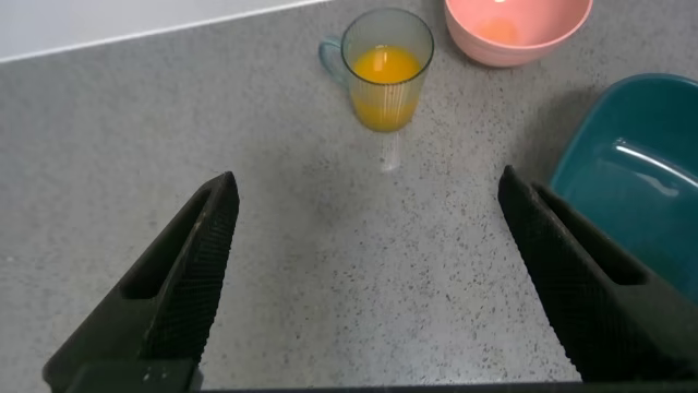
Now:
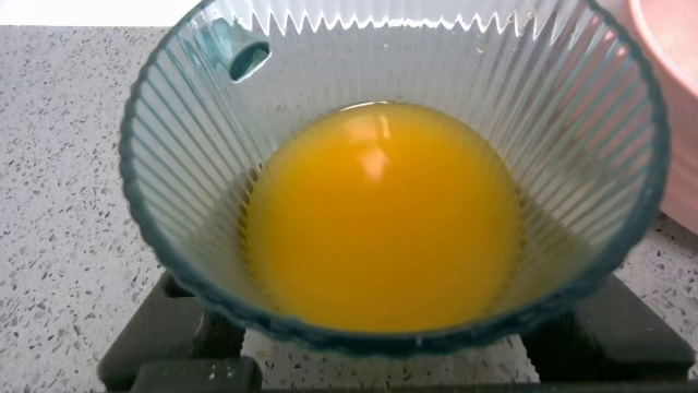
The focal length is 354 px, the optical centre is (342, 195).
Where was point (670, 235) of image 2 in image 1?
[479, 67]
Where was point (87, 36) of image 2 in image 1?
[189, 33]
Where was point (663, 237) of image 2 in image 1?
[477, 68]
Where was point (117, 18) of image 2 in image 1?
[203, 18]
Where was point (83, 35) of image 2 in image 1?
[186, 33]
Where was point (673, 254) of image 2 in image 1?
[480, 73]
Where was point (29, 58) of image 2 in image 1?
[165, 54]
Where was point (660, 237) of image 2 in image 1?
[476, 68]
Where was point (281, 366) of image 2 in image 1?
[365, 140]
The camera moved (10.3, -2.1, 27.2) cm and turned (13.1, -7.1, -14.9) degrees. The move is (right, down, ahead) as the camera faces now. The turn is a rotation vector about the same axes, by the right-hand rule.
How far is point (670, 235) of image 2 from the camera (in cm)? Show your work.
Same point in image 1: (479, 67)
Lens distortion: small
Corrected for the turn = (479, 67) rotated by (-13.1, 7.1, 14.9) degrees = (544, 192)
Parallax in x = 544 − 670 = -126 px
Pixels from centre = 544 − 342 = 202 px
Depth = (focal length × move right − pixels from centre × move ahead) / parallax = (354 × 10.3 − 202 × 27.2) / (-126) = (3646.2 − 5494.4) / (-126) = -1848.2 / (-126) = 14.7 cm
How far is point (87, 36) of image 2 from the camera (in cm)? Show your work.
Same point in image 1: (189, 33)
Lens distortion: small
Corrected for the turn = (189, 33) rotated by (-13.1, 7.1, 14.9) degrees = (279, 102)
Parallax in x = 279 − 87 = 192 px
Pixels from centre = 279 − 342 = -63 px
Depth = (focal length × move right − pixels from centre × move ahead) / parallax = (354 × 10.3 − (-63) × 27.2) / 192 = (3646.2 − (-1713.6)) / 192 = 5359.8 / 192 = 27.9 cm
